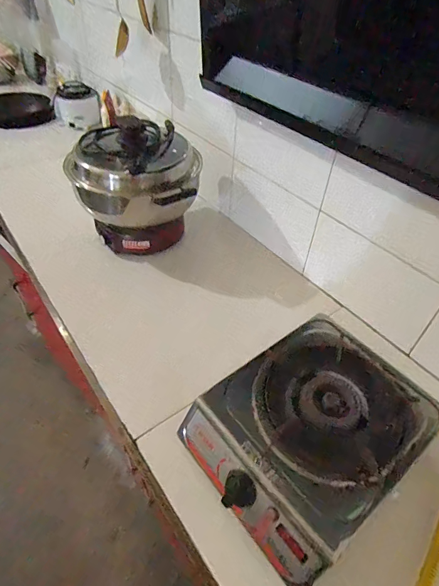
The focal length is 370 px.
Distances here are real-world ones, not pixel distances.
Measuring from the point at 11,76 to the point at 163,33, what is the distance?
5.162 ft

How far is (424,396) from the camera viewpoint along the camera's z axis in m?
0.627

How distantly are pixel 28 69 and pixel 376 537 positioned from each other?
266.5 cm

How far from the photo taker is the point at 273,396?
619mm

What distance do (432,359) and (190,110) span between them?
98.8 cm

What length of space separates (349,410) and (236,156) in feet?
2.366

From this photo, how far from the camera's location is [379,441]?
22.57 inches

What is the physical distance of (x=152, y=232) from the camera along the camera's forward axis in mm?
1019

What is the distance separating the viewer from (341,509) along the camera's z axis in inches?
20.10

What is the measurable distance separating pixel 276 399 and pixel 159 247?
0.593m

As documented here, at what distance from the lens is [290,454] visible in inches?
21.81

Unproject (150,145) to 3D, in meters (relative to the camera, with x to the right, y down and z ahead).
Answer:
(-0.171, -0.367, 0.910)

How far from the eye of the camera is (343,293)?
3.073 ft

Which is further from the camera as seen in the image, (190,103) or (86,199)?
(190,103)

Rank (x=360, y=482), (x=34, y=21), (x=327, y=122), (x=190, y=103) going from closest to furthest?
1. (x=360, y=482)
2. (x=327, y=122)
3. (x=190, y=103)
4. (x=34, y=21)

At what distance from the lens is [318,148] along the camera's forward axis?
30.99 inches

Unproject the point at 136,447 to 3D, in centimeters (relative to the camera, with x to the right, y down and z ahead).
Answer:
(-15.0, 28.0, 66.0)

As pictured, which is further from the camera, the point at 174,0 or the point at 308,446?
the point at 174,0

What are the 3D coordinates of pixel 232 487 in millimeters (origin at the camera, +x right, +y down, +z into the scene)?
(20, 292, 549)

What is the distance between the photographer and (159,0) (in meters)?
1.015

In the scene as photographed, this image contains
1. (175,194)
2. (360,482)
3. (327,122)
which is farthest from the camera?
(175,194)
